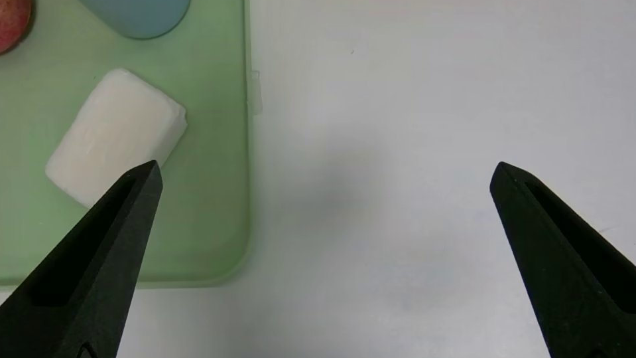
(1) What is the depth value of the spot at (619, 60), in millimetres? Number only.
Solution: 277
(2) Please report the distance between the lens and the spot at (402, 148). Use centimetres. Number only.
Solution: 27.7
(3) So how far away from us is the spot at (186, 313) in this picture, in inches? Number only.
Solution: 10.5
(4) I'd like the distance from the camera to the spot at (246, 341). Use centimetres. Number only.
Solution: 26.3
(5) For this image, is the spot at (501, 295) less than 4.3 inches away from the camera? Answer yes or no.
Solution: No
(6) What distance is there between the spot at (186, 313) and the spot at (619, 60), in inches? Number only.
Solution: 12.3
